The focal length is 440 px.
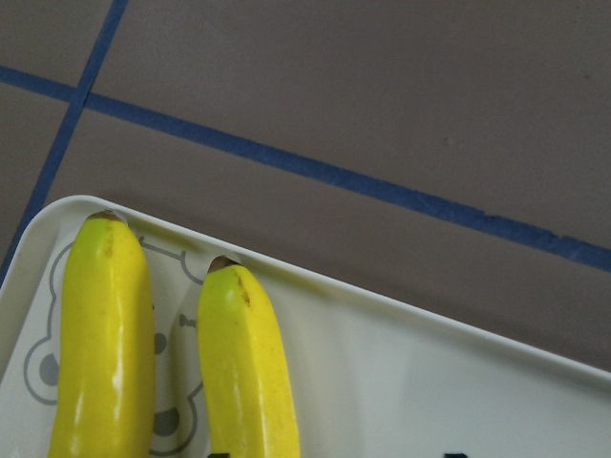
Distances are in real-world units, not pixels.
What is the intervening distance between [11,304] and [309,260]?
164mm

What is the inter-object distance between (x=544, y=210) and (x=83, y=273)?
0.215 metres

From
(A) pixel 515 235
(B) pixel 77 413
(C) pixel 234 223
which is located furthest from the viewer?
(C) pixel 234 223

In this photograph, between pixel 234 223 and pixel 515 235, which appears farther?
pixel 234 223

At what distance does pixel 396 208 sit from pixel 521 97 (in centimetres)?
8.1

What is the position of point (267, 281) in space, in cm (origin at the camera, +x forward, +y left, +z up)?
(22.2, 1.9, -2.5)

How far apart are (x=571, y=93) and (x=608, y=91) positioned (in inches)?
0.65

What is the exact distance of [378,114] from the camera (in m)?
0.227

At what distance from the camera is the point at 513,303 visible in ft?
0.667

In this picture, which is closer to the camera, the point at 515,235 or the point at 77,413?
the point at 77,413

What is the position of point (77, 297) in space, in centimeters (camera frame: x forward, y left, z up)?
(20.0, 10.3, -3.0)

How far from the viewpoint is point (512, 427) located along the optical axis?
0.194 metres

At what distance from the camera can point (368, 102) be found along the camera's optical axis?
22.9 centimetres

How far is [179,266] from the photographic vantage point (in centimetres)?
23.1

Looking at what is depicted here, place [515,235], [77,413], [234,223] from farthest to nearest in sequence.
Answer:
[234,223], [515,235], [77,413]

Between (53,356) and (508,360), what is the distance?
8.96 inches

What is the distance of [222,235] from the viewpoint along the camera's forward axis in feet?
0.760

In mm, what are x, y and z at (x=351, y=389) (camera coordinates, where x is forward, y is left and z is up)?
(208, -21, -74)

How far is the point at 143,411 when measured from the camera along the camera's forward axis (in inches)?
7.74

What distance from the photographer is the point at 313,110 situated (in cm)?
23.3

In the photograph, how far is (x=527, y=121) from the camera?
0.702 ft

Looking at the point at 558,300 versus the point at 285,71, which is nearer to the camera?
the point at 558,300

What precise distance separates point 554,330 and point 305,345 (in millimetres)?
113
